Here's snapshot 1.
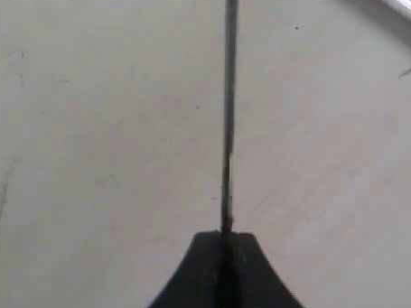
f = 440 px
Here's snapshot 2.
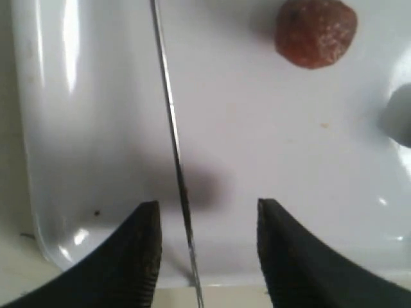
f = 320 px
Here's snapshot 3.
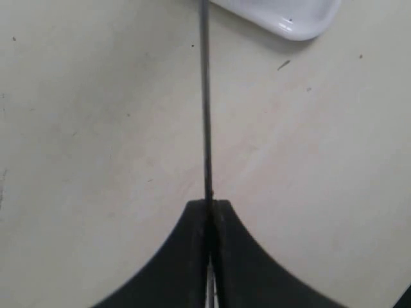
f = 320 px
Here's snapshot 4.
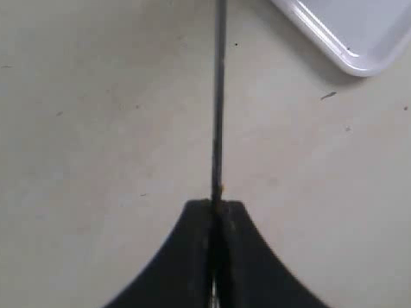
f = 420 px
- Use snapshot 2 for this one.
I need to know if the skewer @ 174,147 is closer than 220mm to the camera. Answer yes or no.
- Yes.
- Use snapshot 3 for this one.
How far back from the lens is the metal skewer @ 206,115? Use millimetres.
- 290mm.
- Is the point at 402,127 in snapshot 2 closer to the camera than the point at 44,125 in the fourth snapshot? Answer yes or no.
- Yes.
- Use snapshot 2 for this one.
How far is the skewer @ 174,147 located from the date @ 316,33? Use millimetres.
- 58mm.
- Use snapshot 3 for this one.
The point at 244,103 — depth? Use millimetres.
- 290mm.
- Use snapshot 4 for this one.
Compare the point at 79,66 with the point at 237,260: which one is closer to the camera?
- The point at 237,260.
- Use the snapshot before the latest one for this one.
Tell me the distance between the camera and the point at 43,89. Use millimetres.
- 291mm.
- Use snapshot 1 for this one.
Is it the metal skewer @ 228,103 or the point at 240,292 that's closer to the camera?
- The point at 240,292.
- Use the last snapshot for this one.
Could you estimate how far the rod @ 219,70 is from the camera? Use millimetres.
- 309mm.
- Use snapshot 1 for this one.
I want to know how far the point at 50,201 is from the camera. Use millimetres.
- 303mm.
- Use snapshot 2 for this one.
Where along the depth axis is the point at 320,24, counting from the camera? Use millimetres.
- 85mm.
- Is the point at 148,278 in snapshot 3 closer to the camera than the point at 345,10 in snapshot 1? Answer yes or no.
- Yes.
